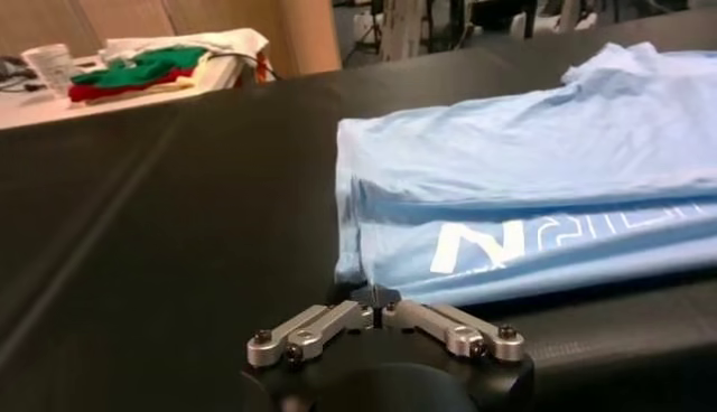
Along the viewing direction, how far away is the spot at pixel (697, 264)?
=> about 235 millimetres
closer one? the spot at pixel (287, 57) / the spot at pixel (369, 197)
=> the spot at pixel (369, 197)
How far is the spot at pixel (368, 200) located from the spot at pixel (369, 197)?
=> about 3 millimetres
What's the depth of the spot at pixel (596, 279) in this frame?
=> about 234 millimetres
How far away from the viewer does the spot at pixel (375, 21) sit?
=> about 3318 millimetres
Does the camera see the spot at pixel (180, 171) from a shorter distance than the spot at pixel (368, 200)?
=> no
